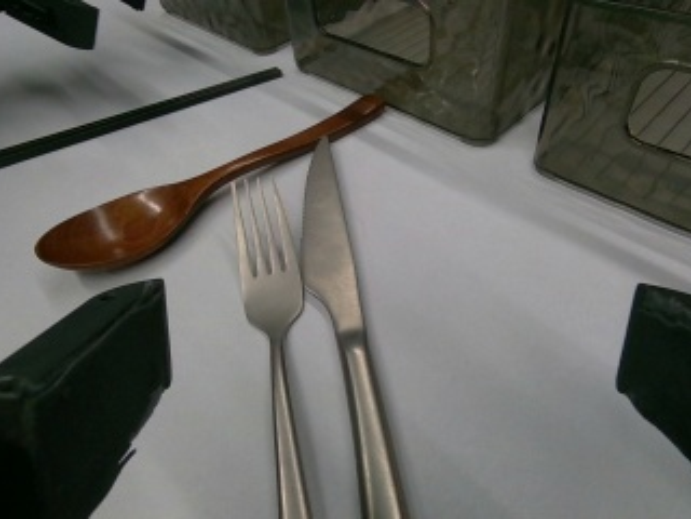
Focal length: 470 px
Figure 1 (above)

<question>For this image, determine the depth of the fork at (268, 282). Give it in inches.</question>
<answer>Roughly 7.4 inches</answer>
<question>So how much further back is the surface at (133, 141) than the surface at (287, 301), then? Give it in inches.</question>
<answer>Roughly 3.6 inches</answer>
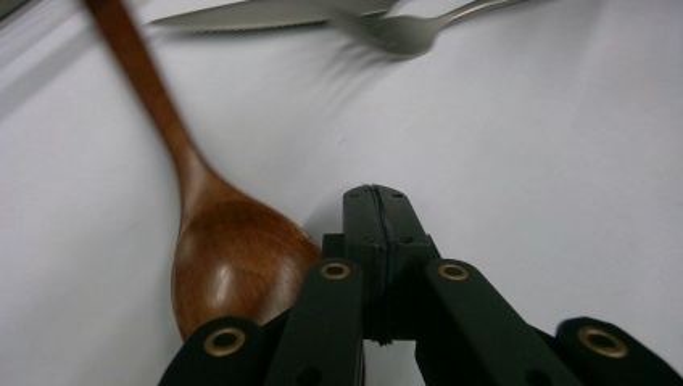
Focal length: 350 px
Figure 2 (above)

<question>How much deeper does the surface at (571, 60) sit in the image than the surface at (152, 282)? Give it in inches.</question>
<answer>Roughly 2.0 inches</answer>
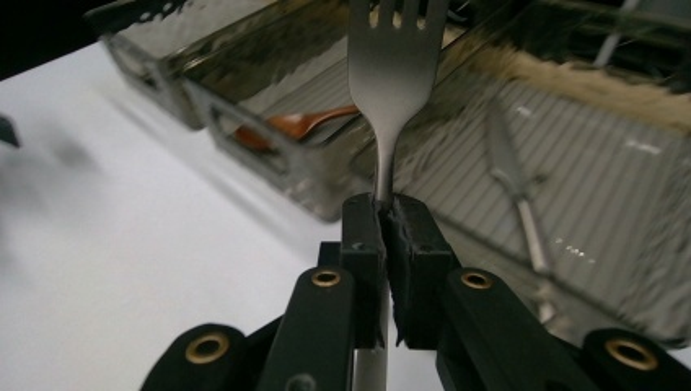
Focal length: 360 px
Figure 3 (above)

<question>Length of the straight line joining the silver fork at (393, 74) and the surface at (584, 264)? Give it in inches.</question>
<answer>Roughly 8.1 inches</answer>
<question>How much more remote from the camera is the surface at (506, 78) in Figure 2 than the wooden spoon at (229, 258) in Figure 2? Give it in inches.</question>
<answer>Roughly 2.4 inches</answer>
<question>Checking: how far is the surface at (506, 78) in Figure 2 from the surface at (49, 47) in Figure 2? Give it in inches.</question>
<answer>Roughly 7.2 inches</answer>
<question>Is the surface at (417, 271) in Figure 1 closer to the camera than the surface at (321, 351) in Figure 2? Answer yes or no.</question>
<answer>No</answer>
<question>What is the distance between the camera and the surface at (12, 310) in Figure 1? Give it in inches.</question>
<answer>Roughly 7.7 inches</answer>
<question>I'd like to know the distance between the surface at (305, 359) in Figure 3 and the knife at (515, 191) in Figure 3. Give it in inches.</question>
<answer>Roughly 9.8 inches</answer>
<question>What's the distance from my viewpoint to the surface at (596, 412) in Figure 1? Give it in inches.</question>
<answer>Roughly 5.5 inches</answer>
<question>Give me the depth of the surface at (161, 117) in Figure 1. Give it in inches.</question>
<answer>Roughly 11.3 inches</answer>
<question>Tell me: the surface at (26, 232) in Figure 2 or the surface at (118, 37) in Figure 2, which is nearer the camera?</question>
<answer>The surface at (26, 232) in Figure 2</answer>
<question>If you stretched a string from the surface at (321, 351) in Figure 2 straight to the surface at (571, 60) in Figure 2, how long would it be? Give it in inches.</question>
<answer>Roughly 6.7 inches</answer>
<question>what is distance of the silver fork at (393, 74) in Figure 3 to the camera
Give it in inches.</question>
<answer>Roughly 3.2 inches</answer>
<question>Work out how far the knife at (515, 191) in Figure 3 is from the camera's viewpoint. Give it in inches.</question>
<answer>Roughly 10.2 inches</answer>
